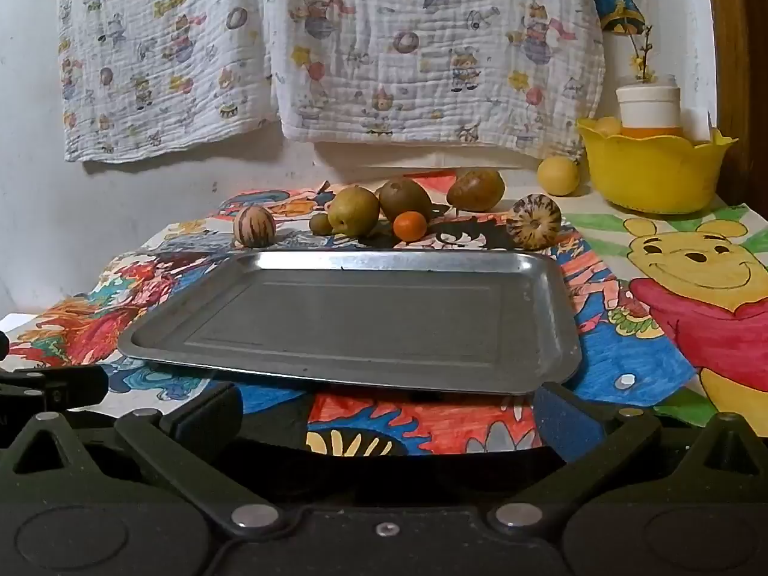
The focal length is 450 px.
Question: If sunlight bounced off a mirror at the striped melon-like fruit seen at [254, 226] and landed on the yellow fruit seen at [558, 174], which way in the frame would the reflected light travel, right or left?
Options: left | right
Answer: right

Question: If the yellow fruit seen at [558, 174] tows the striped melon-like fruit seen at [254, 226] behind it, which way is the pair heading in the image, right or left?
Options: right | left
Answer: right

